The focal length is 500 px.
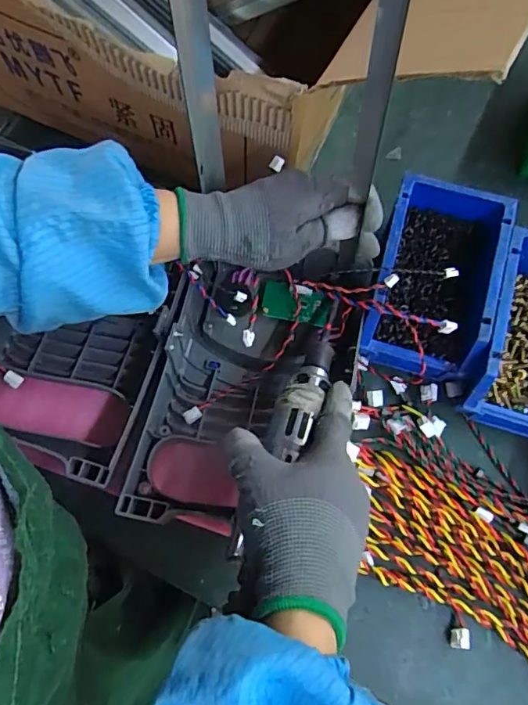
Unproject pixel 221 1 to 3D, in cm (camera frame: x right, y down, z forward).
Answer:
(-4.2, -35.0, 50.7)

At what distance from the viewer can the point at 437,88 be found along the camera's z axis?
1.872 ft

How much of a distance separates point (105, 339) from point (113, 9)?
0.299 m

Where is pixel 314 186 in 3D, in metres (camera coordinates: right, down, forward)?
(0.036, -0.116, 0.355)

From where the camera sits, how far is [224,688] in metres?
0.210

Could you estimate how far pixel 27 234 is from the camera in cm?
29.7

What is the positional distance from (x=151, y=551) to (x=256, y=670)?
22.6 cm

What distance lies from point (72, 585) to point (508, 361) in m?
0.388

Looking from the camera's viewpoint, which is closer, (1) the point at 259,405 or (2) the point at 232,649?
(2) the point at 232,649

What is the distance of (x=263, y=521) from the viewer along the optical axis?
27.8cm

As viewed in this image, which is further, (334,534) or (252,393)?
(252,393)

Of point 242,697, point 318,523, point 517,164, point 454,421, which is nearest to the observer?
point 242,697

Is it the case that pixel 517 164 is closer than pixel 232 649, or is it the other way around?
pixel 232 649

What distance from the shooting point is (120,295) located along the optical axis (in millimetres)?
351

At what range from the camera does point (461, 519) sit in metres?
0.426

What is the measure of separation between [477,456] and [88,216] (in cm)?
37.4

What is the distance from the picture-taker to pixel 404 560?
41.3 cm

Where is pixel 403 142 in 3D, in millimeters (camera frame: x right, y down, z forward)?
(151, -228, 551)

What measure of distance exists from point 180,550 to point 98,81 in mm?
401

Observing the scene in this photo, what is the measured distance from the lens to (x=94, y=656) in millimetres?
374

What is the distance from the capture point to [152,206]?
0.327 metres

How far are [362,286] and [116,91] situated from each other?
0.268 meters

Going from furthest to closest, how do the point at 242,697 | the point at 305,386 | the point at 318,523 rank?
the point at 305,386, the point at 318,523, the point at 242,697
